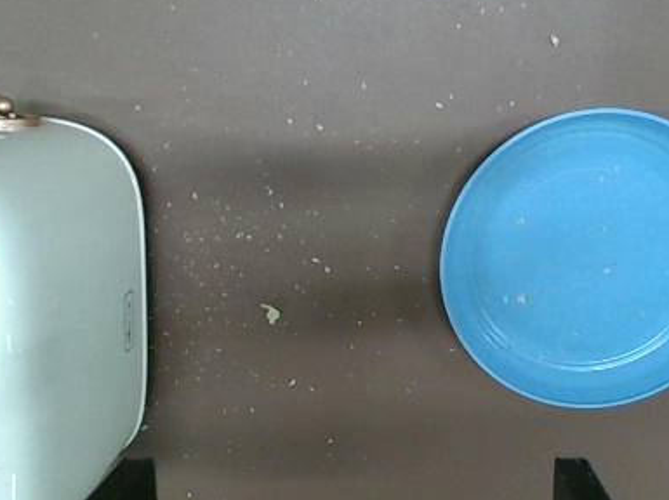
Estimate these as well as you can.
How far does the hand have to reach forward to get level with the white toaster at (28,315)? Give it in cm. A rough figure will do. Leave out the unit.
13
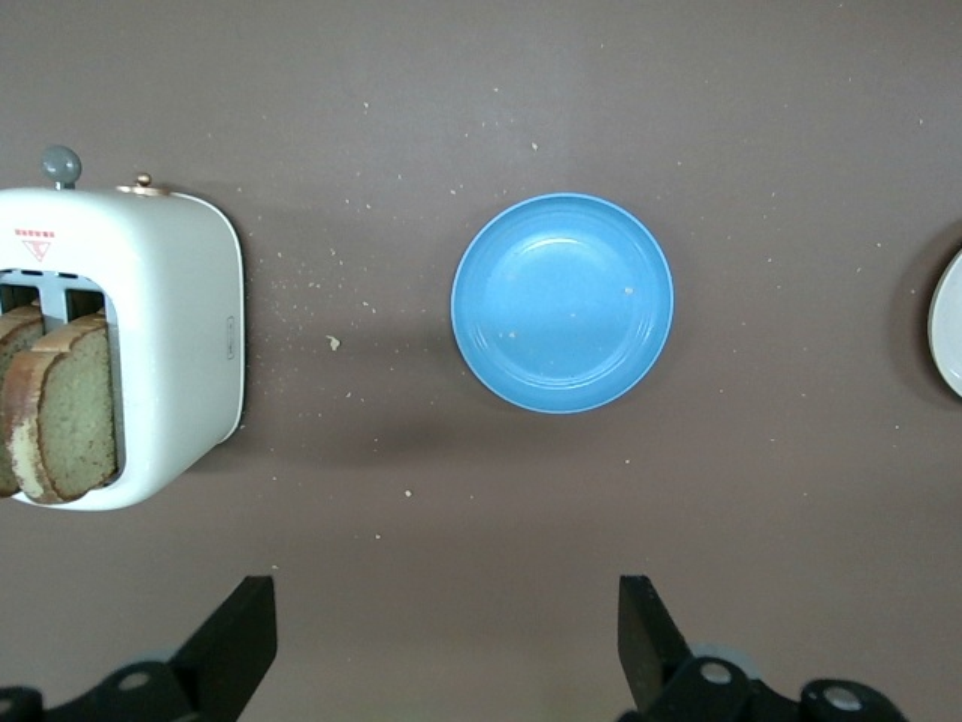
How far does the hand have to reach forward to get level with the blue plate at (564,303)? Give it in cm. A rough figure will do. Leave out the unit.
38
